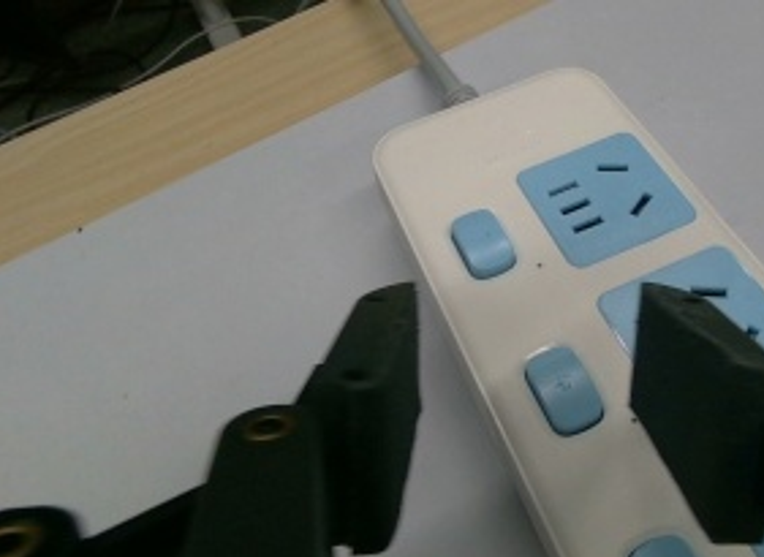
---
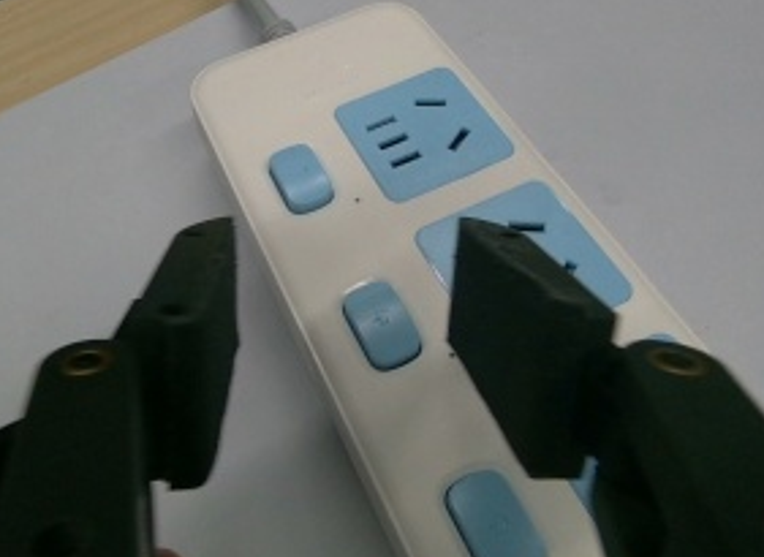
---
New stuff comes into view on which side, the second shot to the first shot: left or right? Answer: Left
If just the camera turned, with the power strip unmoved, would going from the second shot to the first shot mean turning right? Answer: No
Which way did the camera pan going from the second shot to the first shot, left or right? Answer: Left
